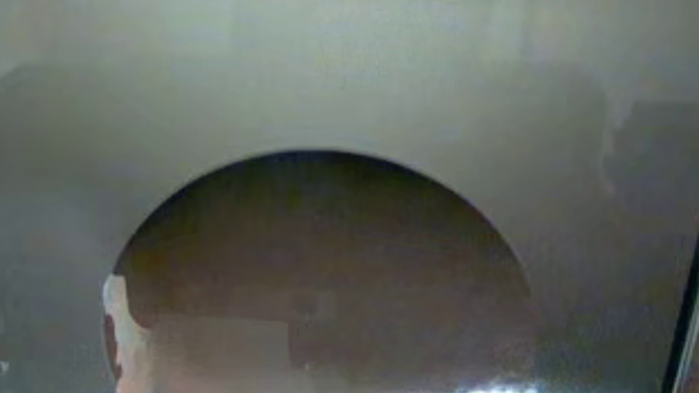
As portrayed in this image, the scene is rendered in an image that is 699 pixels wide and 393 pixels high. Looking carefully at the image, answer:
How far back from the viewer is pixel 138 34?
0.066 m

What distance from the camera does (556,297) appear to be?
0.267 ft

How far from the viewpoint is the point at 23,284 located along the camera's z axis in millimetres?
78

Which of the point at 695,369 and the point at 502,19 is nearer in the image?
the point at 502,19

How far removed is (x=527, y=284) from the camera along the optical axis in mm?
80

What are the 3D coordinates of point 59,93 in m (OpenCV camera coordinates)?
(-0.028, -0.010, 0.068)

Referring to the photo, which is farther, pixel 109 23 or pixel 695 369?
pixel 695 369

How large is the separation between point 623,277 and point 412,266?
2.3 cm

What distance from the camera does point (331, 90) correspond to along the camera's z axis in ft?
0.227

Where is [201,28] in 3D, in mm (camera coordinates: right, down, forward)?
(-14, -15, 66)

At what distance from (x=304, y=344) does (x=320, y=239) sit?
0.015m

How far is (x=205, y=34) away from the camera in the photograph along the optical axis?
0.066m

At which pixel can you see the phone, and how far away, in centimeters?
(315, 252), 7.8 centimeters

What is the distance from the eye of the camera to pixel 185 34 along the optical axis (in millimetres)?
66

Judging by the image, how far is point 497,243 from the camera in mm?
78

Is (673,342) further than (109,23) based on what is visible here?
Yes
